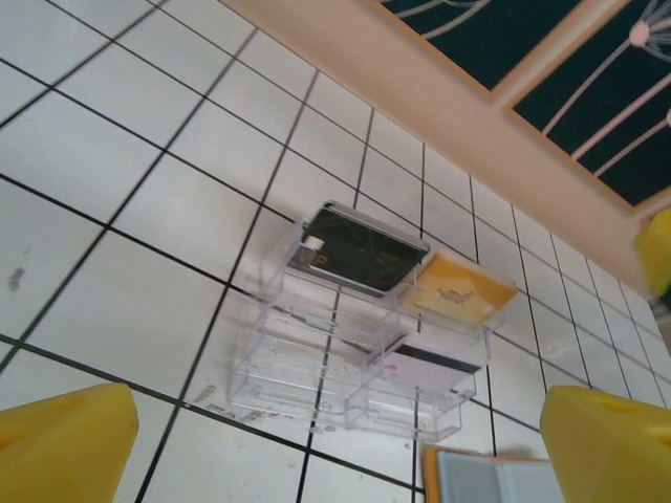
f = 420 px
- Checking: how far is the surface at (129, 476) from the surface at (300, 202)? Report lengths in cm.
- 28.0 cm.
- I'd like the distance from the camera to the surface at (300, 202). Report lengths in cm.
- 43.3 cm.
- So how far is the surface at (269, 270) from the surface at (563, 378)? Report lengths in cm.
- 41.5 cm.
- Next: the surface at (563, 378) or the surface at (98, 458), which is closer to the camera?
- The surface at (98, 458).
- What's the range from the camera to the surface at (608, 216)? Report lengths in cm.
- 73.5 cm.
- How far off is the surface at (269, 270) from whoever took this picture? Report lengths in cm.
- 36.7 cm.
